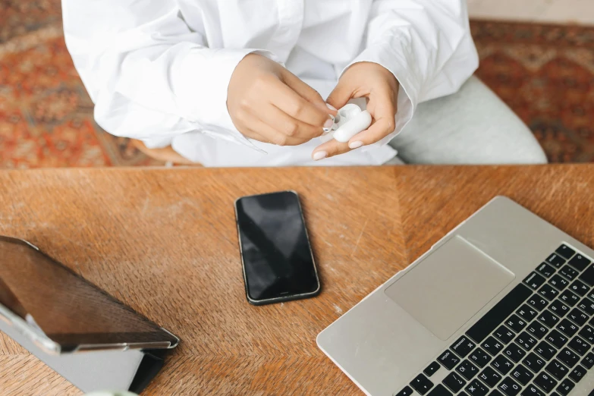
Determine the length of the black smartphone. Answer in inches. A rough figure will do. 5
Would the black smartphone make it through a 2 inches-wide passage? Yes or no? no
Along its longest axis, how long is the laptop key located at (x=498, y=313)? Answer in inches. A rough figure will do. 4
